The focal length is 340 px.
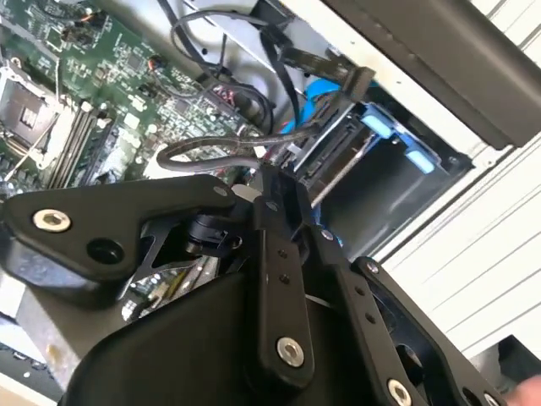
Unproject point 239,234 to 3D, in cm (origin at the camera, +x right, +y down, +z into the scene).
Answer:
(-1.0, 1.1, 11.0)

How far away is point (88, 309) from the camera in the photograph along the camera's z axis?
6.8 cm

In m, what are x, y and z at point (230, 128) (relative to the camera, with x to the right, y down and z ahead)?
(-0.038, -0.072, 0.328)

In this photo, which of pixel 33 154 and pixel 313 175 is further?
pixel 33 154

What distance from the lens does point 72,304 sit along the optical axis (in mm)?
67

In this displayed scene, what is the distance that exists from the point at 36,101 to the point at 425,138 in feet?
1.224

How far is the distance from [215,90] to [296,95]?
0.116 meters

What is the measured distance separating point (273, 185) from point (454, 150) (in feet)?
0.328

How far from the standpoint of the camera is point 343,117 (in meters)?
0.180

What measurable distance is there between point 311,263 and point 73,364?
0.073m

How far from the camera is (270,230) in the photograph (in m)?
0.103

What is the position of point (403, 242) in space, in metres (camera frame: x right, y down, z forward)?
(0.077, 0.023, 0.191)

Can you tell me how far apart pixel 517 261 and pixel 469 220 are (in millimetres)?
75

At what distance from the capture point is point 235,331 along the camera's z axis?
73 millimetres

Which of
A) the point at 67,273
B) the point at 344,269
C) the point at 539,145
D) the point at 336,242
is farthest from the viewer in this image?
the point at 539,145

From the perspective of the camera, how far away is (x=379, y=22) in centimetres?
14.5

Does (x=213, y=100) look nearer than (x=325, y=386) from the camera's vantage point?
No

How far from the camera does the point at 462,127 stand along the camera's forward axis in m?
0.158

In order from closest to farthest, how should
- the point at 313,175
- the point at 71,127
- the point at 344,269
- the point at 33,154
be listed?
the point at 344,269, the point at 313,175, the point at 71,127, the point at 33,154

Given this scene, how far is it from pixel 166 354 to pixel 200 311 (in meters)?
0.013

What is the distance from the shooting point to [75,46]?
12.54 inches

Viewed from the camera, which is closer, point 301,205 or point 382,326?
point 382,326

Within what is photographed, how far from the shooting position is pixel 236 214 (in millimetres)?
110
